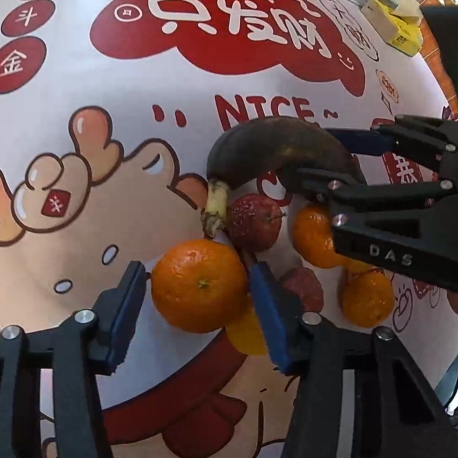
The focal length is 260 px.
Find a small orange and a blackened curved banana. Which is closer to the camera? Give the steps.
Small orange: at (199, 281), depth ≈ 10.6 cm
Blackened curved banana: at (255, 148), depth ≈ 14.2 cm
Compare the depths: 10.6 < 14.2
Answer: small orange
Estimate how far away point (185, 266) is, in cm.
10.9
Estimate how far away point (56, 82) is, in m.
0.15
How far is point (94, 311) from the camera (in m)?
0.08
